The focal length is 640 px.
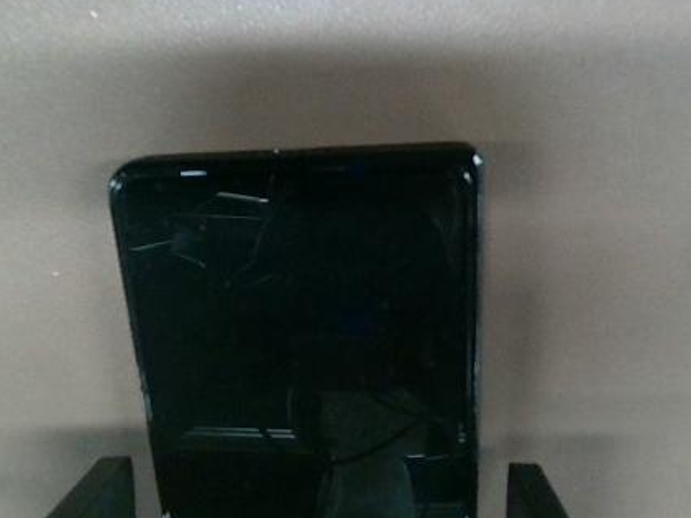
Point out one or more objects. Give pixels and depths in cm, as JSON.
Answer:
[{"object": "phone", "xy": [302, 392], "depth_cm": 13.1}]

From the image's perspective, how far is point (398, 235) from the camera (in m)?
0.119

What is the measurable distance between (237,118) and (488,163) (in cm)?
5.1

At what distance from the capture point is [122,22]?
0.395 feet

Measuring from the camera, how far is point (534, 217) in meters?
0.130

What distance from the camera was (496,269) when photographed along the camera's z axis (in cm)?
13.4

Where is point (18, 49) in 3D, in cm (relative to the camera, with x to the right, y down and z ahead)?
(-6.3, -4.0, 12.3)

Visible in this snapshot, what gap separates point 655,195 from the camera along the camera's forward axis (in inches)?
5.02

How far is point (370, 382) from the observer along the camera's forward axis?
12.9cm

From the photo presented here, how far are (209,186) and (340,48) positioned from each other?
0.036 m

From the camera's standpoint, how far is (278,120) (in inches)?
4.95

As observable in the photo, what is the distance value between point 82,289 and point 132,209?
3.0 cm

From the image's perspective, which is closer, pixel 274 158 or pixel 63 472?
pixel 274 158

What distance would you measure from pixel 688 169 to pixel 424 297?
2.37 inches

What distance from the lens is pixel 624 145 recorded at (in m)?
0.124

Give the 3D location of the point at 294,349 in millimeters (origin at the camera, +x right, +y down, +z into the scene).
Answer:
(-10, 18, 128)

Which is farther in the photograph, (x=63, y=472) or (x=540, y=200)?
(x=63, y=472)

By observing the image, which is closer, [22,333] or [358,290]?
[358,290]
